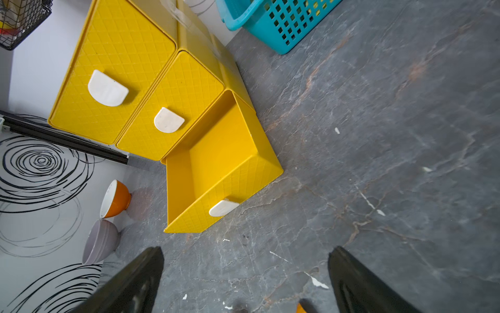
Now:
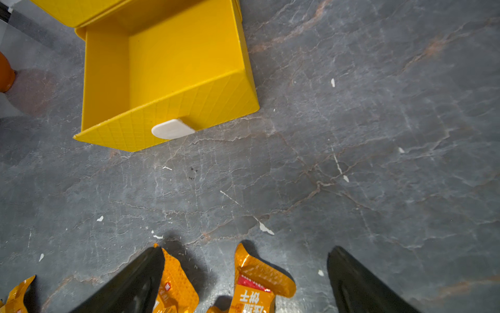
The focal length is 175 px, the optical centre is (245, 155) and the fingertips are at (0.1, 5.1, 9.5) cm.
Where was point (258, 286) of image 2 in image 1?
out of view
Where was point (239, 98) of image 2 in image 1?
[262, 170]
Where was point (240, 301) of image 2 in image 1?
out of view
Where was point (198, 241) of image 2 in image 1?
[261, 307]
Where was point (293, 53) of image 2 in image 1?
[298, 120]
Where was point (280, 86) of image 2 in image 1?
[295, 148]
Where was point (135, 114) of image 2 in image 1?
[196, 204]
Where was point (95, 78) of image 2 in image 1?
[173, 185]
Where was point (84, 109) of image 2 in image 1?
[168, 207]
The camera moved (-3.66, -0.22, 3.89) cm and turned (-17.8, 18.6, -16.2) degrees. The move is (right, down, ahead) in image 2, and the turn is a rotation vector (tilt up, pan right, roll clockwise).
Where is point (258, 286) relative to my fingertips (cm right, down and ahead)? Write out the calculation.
Match in image 1: out of view, so can't triangulate
Depth ≈ 14.2 cm
Right of the camera ≈ 1.1 cm
Down from the camera ≈ 9.9 cm
Offset = (right, down, depth) - fingertips = (1.1, 9.9, 14.2) - (0.1, 5.1, 9.5) = (1.0, 4.8, 4.7) cm
Would closing now pinch that exact spot? no
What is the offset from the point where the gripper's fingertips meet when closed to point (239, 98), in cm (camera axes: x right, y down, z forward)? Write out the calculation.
Match in image 1: (262, 170)
Lens distortion: small
Without the rotation = (262, 170) rotated by (17.8, -18.6, 16.2) degrees = (207, 111)
Parallax in x = 207 - 239 = -32 px
Pixels from centre = 207 - 245 = -38 px
Depth = (focal length * move right - pixels from centre * move ahead) / parallax = (175 * (-3.66) - (-38) * 3.89) / (-32) = (-640.5 - (-147.82)) / (-32) = -492.68 / (-32) = 15.4 cm
Right of the camera ≈ -0.5 cm
Down from the camera ≈ -4.7 cm
Offset = (right, down, depth) - fingertips = (-0.5, -4.7, 15.4) - (0.1, 5.1, 9.5) = (-0.6, -9.8, 5.9) cm
Would closing now pinch that exact spot? no
